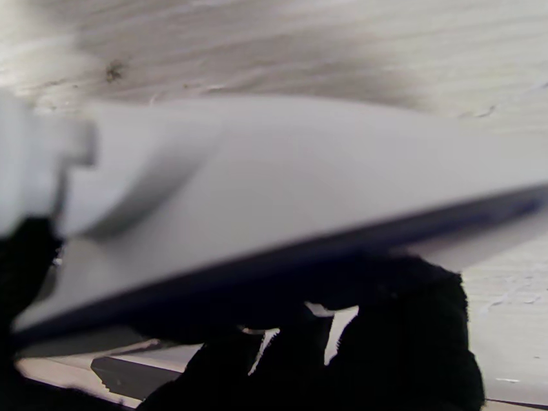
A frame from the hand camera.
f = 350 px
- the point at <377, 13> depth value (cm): 8.5
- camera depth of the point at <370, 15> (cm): 8.5
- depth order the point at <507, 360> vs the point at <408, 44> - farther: point at <507, 360>
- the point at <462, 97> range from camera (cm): 10.2
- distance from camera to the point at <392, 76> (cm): 9.8
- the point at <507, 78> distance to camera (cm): 9.6
